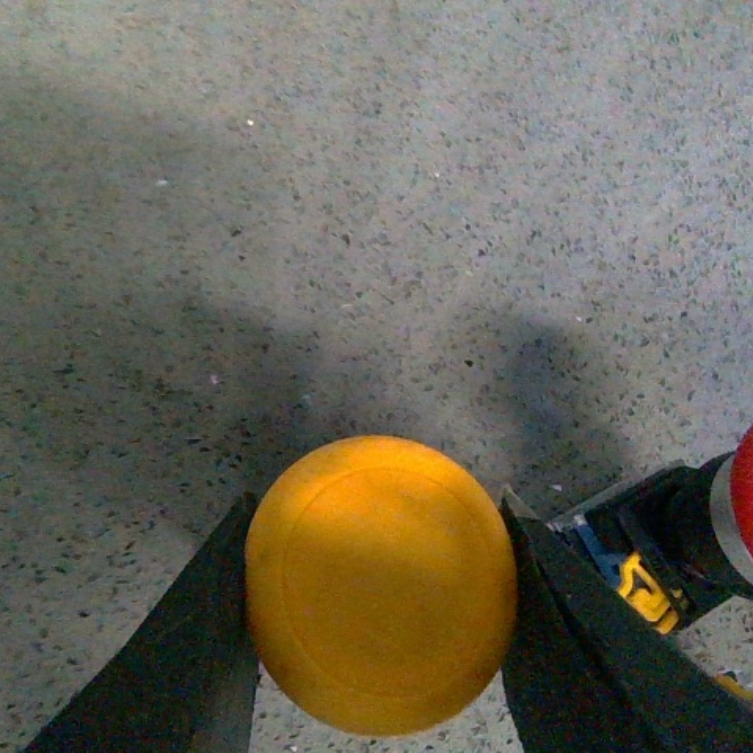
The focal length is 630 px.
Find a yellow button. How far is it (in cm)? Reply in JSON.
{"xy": [378, 584], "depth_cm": 8.2}
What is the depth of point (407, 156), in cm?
21.6
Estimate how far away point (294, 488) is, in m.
0.09
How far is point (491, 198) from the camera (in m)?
0.21
